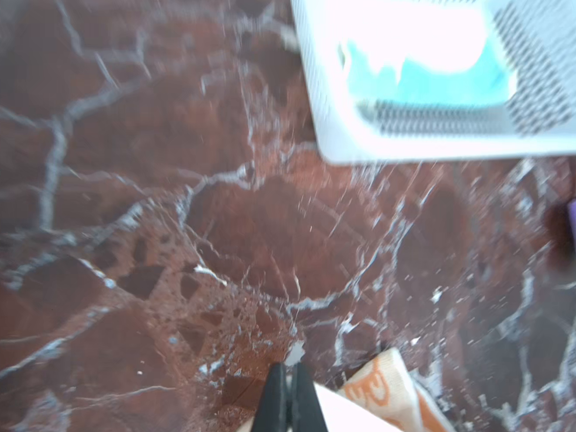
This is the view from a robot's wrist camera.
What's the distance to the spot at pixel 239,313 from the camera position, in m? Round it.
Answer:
Somewhere near 0.23 meters.
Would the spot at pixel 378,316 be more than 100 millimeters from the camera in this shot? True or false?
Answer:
true
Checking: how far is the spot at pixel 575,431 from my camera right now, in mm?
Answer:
Roughly 307 millimeters.
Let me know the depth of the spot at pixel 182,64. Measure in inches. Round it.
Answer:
Roughly 11 inches from the viewpoint.
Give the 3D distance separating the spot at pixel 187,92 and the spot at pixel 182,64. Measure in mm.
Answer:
Close to 27 millimeters.
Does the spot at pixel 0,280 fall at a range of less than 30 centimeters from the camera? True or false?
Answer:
true
